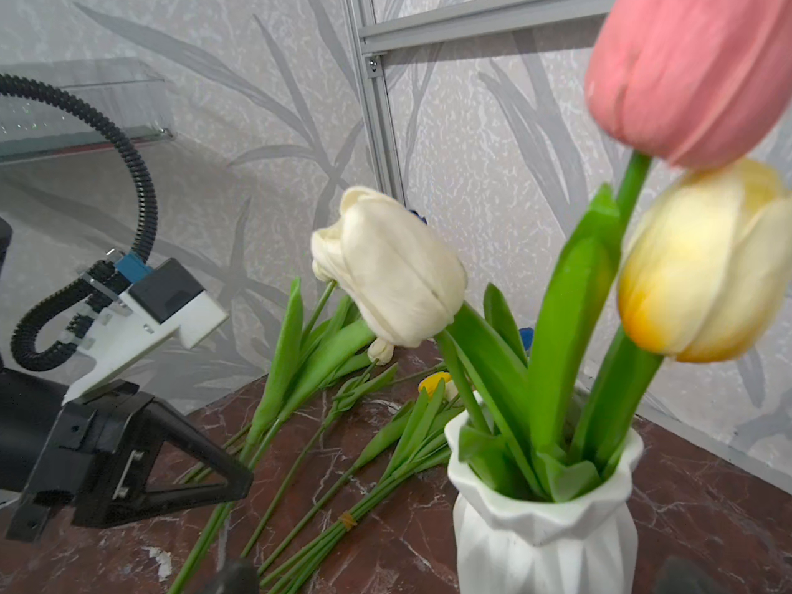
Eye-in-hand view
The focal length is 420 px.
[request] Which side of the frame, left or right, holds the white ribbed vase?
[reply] right
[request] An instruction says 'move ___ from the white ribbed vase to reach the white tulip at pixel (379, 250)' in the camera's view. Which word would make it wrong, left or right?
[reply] right
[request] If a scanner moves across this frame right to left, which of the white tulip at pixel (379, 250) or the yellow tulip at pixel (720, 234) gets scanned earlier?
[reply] the yellow tulip
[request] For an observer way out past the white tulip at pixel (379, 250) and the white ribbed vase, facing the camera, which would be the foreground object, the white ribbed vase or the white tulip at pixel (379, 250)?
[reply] the white ribbed vase
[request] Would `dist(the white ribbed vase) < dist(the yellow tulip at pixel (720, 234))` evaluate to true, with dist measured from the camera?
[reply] no
